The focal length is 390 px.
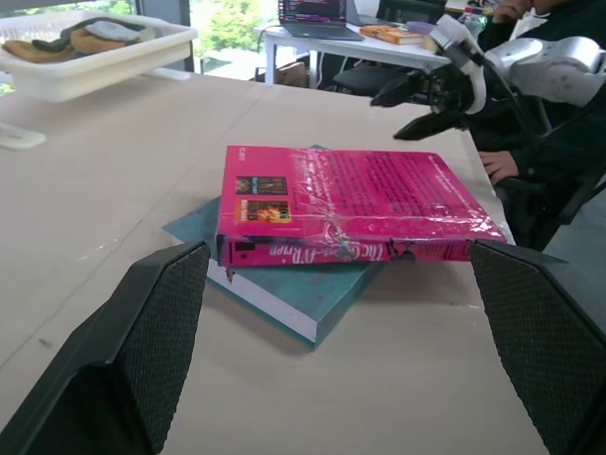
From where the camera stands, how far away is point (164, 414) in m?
0.072

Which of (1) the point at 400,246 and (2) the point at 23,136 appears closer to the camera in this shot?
(1) the point at 400,246

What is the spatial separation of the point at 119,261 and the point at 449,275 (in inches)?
11.29

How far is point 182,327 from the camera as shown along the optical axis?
82 millimetres

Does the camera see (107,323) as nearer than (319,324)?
Yes

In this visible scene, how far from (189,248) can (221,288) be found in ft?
0.735

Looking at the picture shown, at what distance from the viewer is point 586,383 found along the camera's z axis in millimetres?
62

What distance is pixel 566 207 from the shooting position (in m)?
0.871

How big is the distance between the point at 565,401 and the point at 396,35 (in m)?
1.355

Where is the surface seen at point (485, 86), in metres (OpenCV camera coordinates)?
(0.185, -0.143, 0.391)

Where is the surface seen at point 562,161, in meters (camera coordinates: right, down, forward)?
(0.563, -0.144, 0.835)

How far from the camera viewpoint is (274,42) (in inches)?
47.98

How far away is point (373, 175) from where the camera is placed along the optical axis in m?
0.373

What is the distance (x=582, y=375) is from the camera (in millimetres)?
63

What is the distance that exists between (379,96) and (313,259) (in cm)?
24.7

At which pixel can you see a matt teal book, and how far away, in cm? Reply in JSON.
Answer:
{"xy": [293, 287], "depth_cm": 27.5}

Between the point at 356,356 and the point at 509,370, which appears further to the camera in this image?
the point at 356,356

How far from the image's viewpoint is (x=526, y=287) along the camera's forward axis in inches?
3.06
